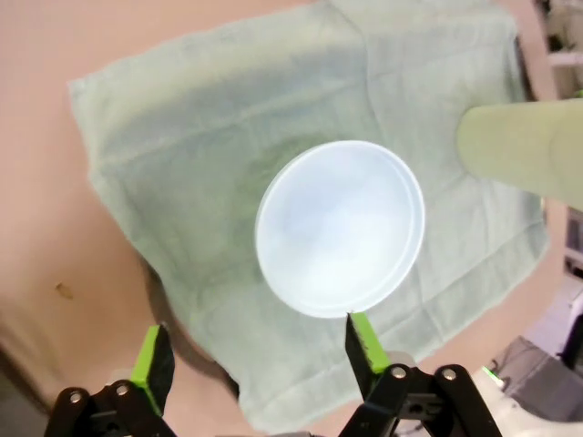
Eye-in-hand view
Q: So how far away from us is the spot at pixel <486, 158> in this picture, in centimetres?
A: 23.3 cm
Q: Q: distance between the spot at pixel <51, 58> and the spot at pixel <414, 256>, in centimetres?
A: 29.0 cm
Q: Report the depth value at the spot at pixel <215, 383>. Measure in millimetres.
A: 271 mm
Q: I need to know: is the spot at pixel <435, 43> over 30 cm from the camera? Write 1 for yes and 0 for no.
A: 0
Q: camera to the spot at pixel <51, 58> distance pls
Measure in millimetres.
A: 168 mm
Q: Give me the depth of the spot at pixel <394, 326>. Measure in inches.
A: 11.6 in
